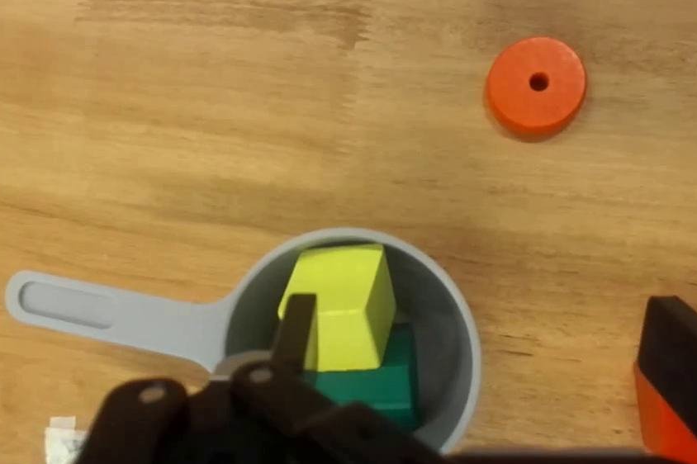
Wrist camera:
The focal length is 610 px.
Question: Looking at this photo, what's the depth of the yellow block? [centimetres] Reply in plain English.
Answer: I'd say 19.9 centimetres.

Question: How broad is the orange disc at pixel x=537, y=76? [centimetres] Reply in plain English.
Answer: Maybe 3.8 centimetres.

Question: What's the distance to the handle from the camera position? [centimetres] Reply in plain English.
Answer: 20.6 centimetres, roughly.

